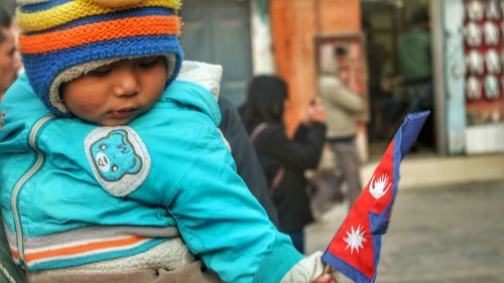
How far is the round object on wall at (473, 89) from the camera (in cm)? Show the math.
Opposite edges: (473, 75), (473, 100)
True size ≈ 36.8 cm
Size in pixels = 100 - 75 = 25 px
Focal length ≈ 810 px
Distance = focal length · true size / size in pixels = 810 · 36.8 / 25 = 1192.3 cm
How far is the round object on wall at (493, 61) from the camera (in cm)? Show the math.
Opposite edges: (490, 48), (494, 73)
True size ≈ 37.7 cm
Size in pixels = √((494 - 490)² + (73 - 48)²) = 25 px
Distance = focal length · true size / size in pixels = 810 · 37.7 / 25 = 1221.5 cm
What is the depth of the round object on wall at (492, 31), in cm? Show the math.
Opposite edges: (491, 21), (491, 45)
True size ≈ 35.8 cm
Size in pixels = 45 - 21 = 24 px
Distance = focal length · true size / size in pixels = 810 · 35.8 / 24 = 1208.2 cm
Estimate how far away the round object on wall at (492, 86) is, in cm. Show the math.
Opposite edges: (490, 74), (492, 99)
True size ≈ 37.4 cm
Size in pixels = √((492 - 490)² + (99 - 74)²) = 25 px
Distance = focal length · true size / size in pixels = 810 · 37.4 / 25 = 1211.8 cm
